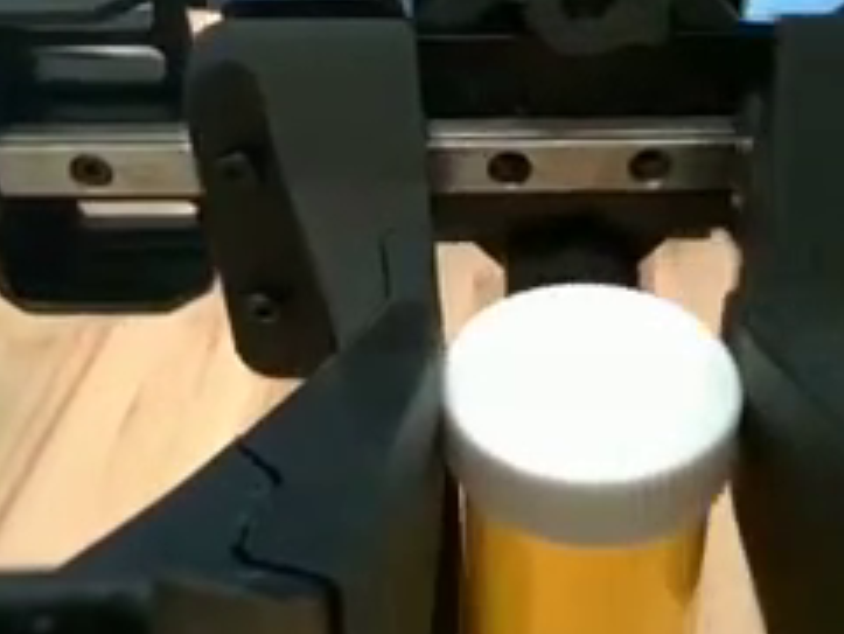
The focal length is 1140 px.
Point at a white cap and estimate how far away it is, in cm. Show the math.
Location: (586, 369)
Endpoints: (593, 285), (593, 544)
Size in pixels = 544 − 285 = 259 px
Real size ≈ 2.3 cm
Depth = focal length × real size ÷ size in pixels = 1140 × 2.3 ÷ 259 = 10.1 cm
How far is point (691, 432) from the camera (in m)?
0.090
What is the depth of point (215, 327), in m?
0.504
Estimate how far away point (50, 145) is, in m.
0.162
